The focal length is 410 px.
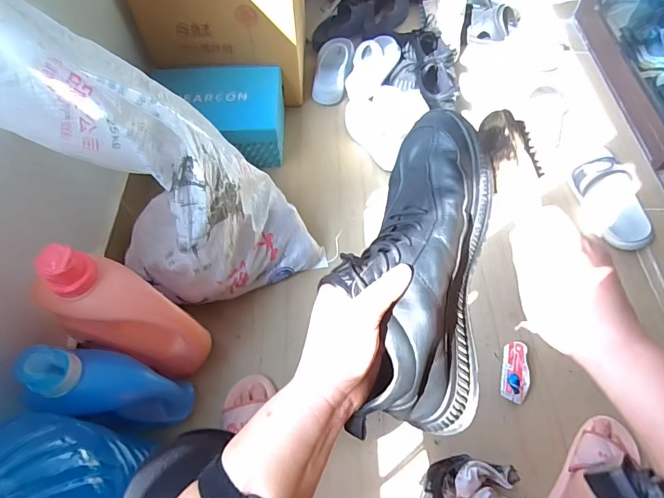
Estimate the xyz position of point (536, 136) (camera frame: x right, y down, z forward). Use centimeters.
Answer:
(58.7, -32.4, 118.0)

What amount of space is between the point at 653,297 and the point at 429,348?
878 millimetres

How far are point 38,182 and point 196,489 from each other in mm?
655

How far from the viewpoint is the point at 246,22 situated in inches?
40.05

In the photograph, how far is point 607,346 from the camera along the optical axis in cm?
27.0

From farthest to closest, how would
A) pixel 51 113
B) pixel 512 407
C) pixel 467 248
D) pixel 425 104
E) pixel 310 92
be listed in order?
pixel 310 92, pixel 425 104, pixel 512 407, pixel 51 113, pixel 467 248

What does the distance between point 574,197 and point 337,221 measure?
0.608 metres

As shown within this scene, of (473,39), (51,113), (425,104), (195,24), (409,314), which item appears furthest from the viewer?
(473,39)

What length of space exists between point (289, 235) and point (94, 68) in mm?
441

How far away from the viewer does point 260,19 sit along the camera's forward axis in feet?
3.308

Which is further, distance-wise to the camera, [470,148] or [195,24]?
[195,24]

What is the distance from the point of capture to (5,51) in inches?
15.48

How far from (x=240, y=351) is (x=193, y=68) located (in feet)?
2.643

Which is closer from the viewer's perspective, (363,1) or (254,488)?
(254,488)

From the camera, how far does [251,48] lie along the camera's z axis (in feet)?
3.537

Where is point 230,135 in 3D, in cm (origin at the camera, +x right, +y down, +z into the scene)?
(-24.8, -27.6, 100.1)

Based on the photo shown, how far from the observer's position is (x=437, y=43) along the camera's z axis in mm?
1279

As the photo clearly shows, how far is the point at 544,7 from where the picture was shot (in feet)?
4.834

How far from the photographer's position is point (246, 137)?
3.386 feet

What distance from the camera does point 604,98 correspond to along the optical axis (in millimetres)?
1220

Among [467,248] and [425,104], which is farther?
[425,104]

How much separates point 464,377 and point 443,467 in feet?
1.594

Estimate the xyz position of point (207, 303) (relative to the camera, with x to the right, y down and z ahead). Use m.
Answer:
(-0.263, 0.116, 0.870)
